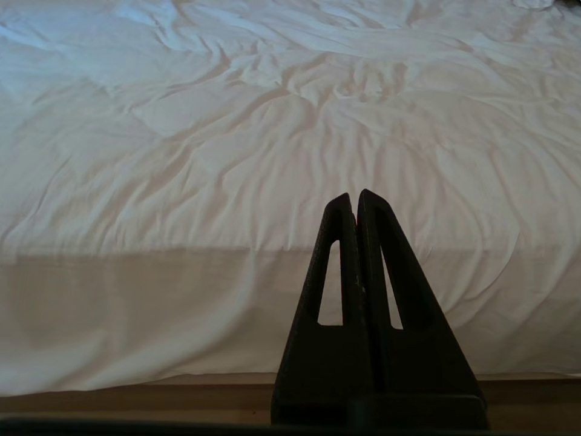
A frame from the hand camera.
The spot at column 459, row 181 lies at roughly 44 cm from the camera.
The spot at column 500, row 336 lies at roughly 45 cm from the camera.
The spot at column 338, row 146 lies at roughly 48 cm from the camera.
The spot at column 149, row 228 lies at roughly 41 cm from the camera.
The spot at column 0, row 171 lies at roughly 45 cm from the camera.
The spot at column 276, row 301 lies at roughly 43 cm from the camera.
